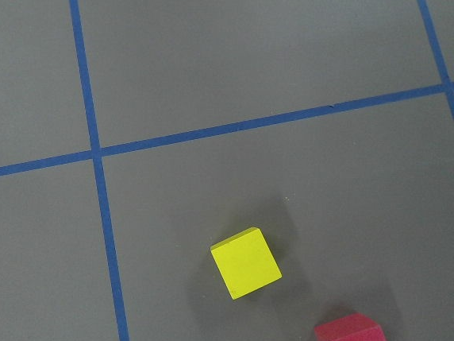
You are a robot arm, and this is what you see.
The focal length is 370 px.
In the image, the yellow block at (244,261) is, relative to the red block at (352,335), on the left.
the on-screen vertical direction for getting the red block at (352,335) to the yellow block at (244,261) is up
